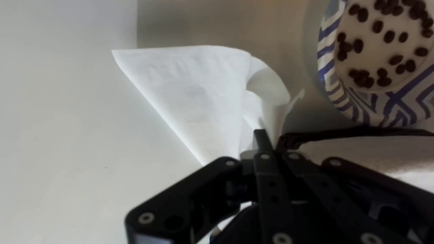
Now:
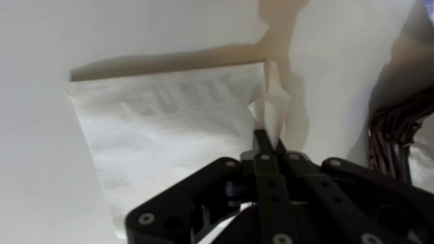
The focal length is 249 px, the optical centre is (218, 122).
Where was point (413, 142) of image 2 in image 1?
hidden
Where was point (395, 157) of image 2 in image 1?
hidden
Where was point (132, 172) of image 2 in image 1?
[94, 141]
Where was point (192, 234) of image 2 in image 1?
on the gripper
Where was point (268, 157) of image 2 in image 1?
on the gripper
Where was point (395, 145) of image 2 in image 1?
hidden
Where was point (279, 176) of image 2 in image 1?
on the gripper
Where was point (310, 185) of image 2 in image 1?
on the gripper
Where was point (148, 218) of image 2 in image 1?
on the gripper
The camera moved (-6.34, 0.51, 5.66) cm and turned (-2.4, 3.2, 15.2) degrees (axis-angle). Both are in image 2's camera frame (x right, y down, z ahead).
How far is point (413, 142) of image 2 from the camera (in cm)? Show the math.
Same point in image 1: hidden, so can't triangulate
Depth by eye ≈ 14.9 cm
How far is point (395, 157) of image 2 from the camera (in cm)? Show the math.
Same point in image 1: hidden, so can't triangulate
Depth by eye ≈ 16.6 cm
